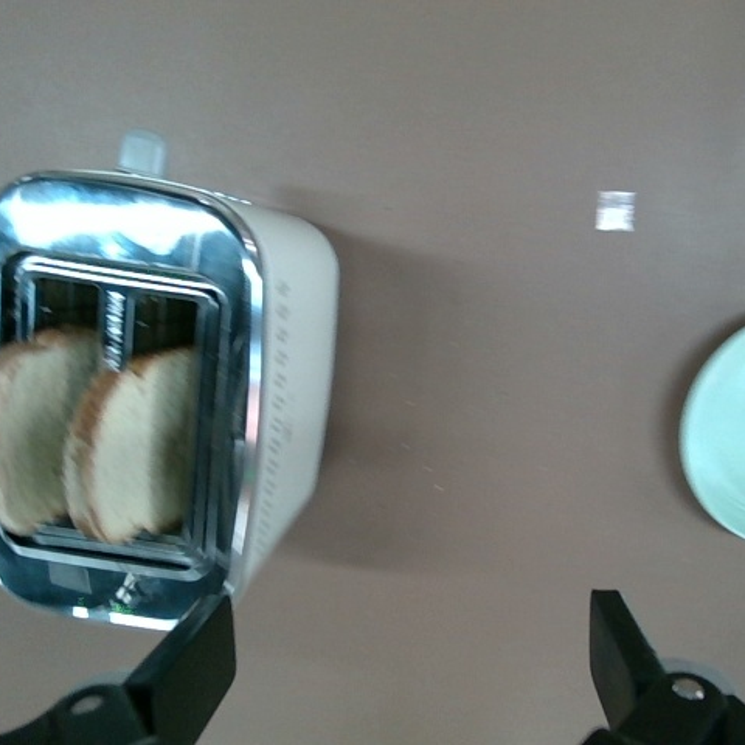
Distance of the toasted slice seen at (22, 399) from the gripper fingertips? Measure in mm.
241 millimetres
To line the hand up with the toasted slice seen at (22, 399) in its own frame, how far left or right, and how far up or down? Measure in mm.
left 199 millimetres and up 41 millimetres
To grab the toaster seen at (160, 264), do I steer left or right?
left
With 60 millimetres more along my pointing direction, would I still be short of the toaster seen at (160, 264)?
yes
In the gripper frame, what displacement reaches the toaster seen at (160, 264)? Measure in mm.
left 136 millimetres, up 107 millimetres and forward 145 millimetres
